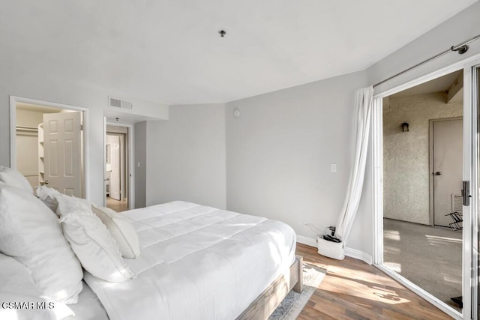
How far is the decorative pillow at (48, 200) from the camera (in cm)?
142.7
